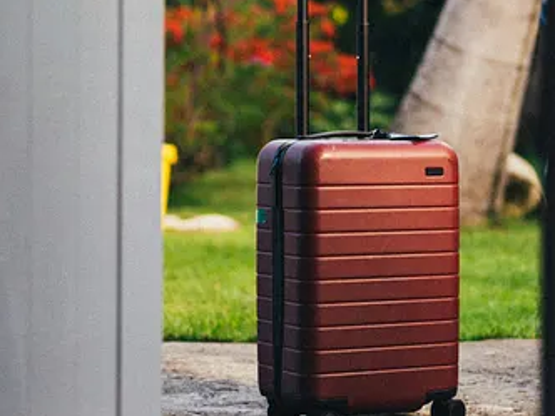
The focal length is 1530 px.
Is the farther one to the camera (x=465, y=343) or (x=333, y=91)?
(x=333, y=91)

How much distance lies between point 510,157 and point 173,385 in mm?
6051

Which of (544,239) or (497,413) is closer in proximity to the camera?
(544,239)

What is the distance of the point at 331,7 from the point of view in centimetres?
1361

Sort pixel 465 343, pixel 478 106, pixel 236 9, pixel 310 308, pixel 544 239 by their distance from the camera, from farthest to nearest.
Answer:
1. pixel 236 9
2. pixel 478 106
3. pixel 465 343
4. pixel 310 308
5. pixel 544 239

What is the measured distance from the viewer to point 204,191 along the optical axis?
12329 mm

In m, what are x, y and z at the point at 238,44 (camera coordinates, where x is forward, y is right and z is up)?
(12.00, -0.31, 1.29)

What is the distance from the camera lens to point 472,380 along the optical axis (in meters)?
5.09

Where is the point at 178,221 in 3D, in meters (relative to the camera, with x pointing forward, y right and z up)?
(10.25, -0.66, -0.09)

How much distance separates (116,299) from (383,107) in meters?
11.0

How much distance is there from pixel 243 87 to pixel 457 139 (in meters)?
3.13

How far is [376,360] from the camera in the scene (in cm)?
422

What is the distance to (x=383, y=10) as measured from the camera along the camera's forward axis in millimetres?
14678

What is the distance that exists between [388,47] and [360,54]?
10370mm

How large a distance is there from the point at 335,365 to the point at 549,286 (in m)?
2.25

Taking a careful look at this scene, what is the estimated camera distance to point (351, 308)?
164 inches

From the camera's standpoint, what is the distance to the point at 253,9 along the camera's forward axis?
11989 millimetres

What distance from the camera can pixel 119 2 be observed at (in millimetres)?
3095

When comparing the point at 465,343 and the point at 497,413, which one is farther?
the point at 465,343

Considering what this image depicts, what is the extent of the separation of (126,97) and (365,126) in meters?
1.44

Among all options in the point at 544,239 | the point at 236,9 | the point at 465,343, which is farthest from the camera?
the point at 236,9

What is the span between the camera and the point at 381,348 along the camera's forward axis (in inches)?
166

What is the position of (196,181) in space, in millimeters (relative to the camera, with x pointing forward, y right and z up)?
(12743, -671, 223)
